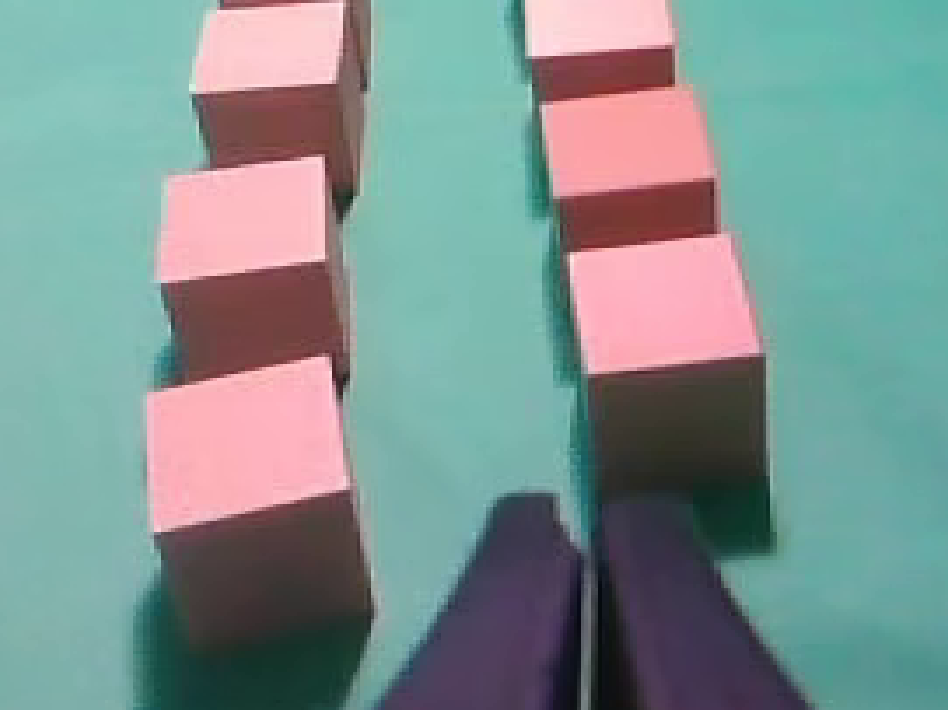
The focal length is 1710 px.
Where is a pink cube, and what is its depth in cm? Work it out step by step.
Position in the image: (250, 271)
Opposite edges: (159, 267), (341, 267)
Span in pixels = 341 − 159 = 182 px
True span ≈ 3.2 cm
Distance from the camera = focal length × true span ÷ span in pixels = 1710 × 3.2 ÷ 182 = 30.1 cm
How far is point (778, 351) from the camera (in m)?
0.30
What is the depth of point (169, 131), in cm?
36.5
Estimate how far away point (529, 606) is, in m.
0.10
